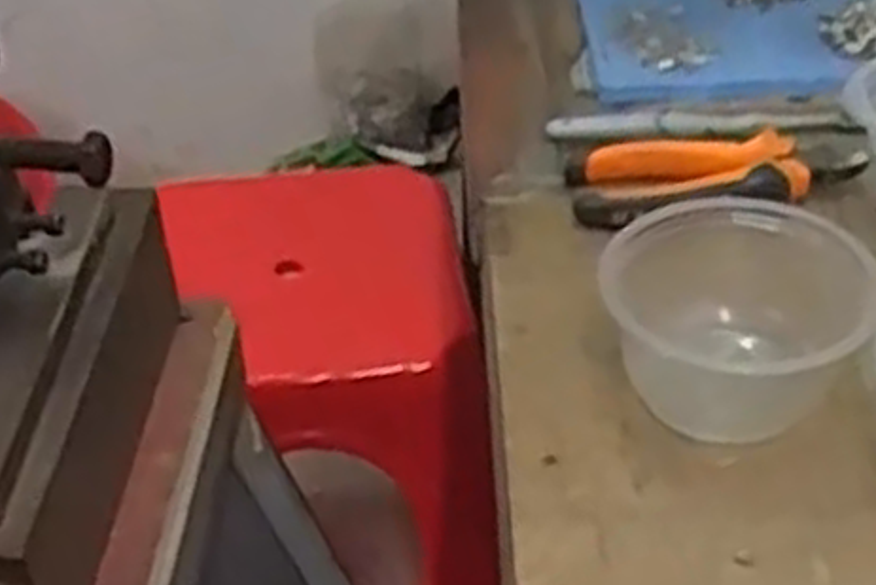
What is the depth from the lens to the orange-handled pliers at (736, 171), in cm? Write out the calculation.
Edges: (570, 195), (866, 150)
Physical span across the line of sight ≈ 15.2 cm
Span in the image = √((866 - 570)² + (195 - 150)²) = 299 px
Focal length ≈ 1390 px
Distance from the camera = focal length × physical span / span in the image = 1390 × 15.2 / 299 = 70.7 cm
